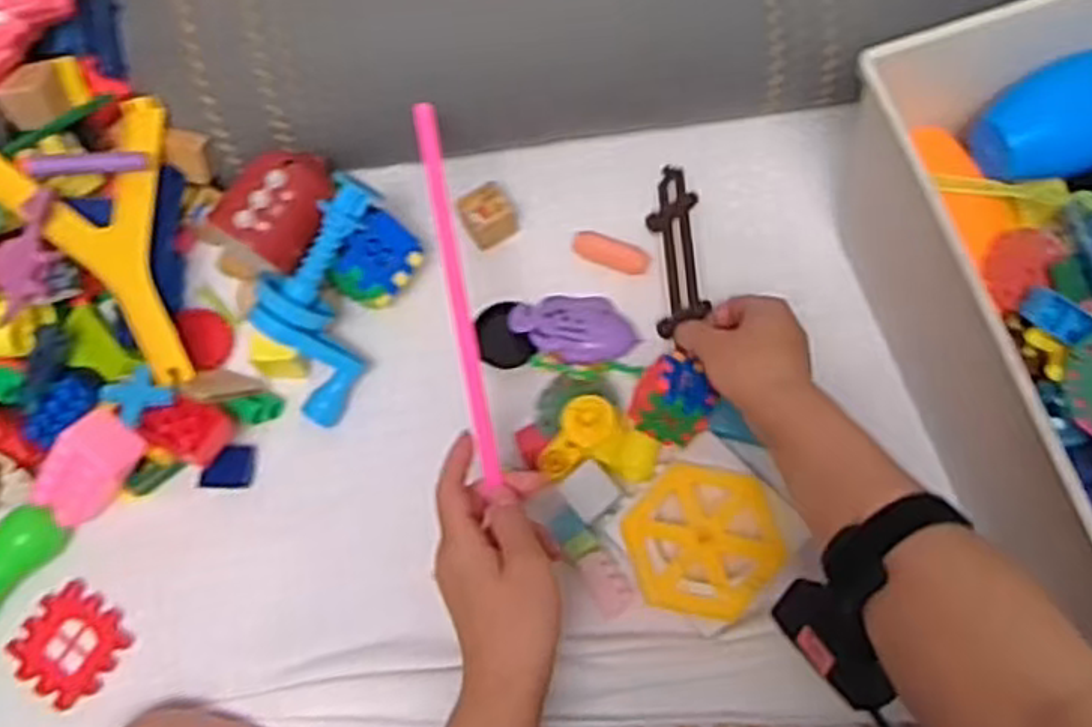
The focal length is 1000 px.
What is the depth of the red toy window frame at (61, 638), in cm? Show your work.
Endpoints: (104, 597), (33, 694)
True size ≈ 7.4 cm
Size in pixels = √((104 − 33)² + (694 − 597)²) = 120 px
Distance from the camera = focal length × true size / size in pixels = 1000 × 7.4 / 120 = 61.7 cm
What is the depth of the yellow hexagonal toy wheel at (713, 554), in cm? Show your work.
Endpoints: (621, 542), (786, 542)
True size ≈ 10.2 cm
Size in pixels = 786 − 621 = 165 px
Distance from the camera = focal length × true size / size in pixels = 1000 × 10.2 / 165 = 61.8 cm
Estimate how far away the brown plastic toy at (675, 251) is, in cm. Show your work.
Endpoints: (667, 165), (685, 321)
True size ≈ 10.5 cm
Size in pixels = √((685 − 667)² + (321 − 165)²) = 157 px
Distance from the camera = focal length × true size / size in pixels = 1000 × 10.5 / 157 = 66.9 cm
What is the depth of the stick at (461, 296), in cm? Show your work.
Endpoints: (422, 101), (495, 490)
True size ≈ 22.6 cm
Size in pixels = √((495 − 422)² + (490 − 101)²) = 396 px
Distance from the camera = focal length × true size / size in pixels = 1000 × 22.6 / 396 = 57.1 cm
